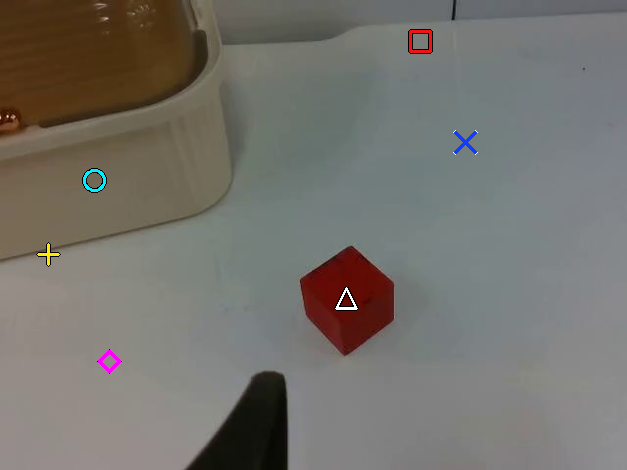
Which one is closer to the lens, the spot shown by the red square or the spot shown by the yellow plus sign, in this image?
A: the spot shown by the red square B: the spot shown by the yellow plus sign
B: the spot shown by the yellow plus sign
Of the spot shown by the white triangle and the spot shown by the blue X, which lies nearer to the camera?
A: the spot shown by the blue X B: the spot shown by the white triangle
B: the spot shown by the white triangle
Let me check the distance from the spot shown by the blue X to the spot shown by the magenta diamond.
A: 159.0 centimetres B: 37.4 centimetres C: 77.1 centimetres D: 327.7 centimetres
B: 37.4 centimetres
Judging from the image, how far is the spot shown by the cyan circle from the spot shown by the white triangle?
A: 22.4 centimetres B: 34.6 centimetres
A: 22.4 centimetres
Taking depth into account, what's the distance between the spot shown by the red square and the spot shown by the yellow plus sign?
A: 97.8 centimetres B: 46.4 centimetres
B: 46.4 centimetres
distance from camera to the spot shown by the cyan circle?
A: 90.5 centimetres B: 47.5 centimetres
B: 47.5 centimetres
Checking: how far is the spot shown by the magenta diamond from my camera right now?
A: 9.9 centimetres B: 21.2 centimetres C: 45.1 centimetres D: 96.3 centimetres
C: 45.1 centimetres
